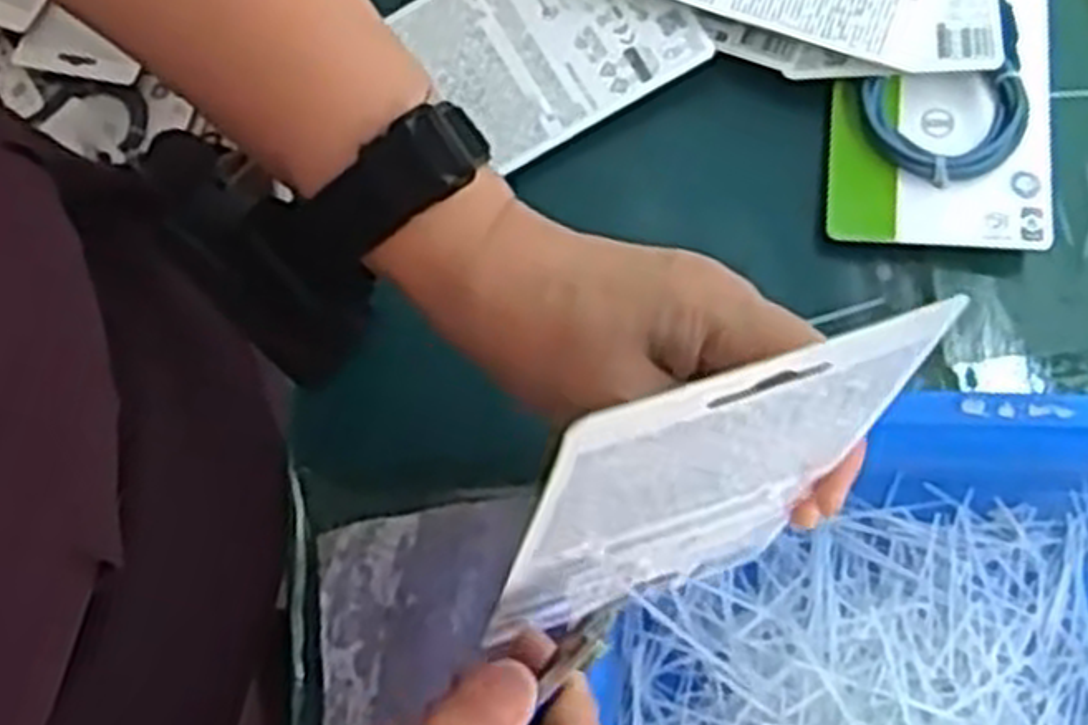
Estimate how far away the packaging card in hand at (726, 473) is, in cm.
33.9
